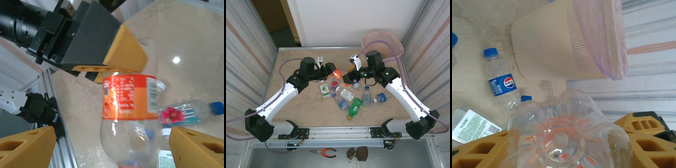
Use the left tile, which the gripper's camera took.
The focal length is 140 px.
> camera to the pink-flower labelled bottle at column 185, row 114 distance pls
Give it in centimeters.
31.9 centimeters.
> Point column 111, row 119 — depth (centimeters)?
12.9 centimeters.
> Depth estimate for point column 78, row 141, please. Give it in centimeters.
45.6 centimeters.
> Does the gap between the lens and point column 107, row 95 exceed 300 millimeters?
No.
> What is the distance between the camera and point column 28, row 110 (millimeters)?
426 millimeters.
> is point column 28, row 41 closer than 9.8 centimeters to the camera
No.
